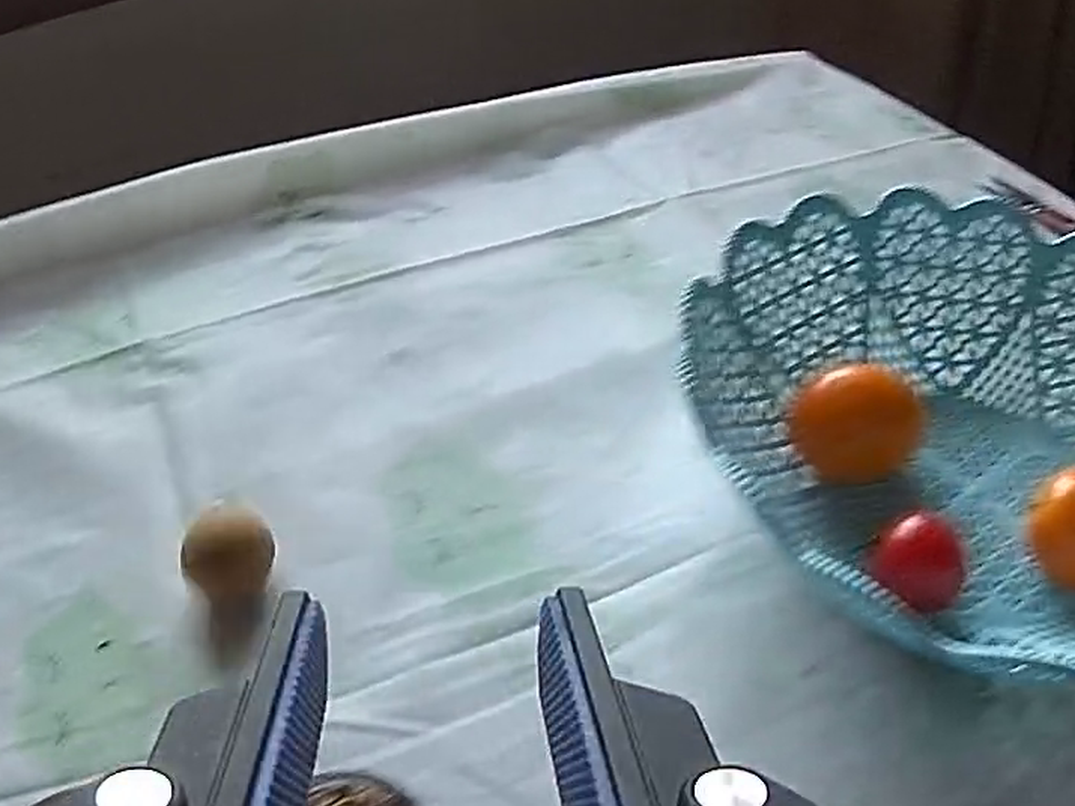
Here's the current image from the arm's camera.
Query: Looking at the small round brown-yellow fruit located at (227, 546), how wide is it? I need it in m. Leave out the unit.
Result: 0.029
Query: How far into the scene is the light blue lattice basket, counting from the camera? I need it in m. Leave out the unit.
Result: 0.295
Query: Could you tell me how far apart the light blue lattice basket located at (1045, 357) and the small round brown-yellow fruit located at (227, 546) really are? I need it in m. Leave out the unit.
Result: 0.299
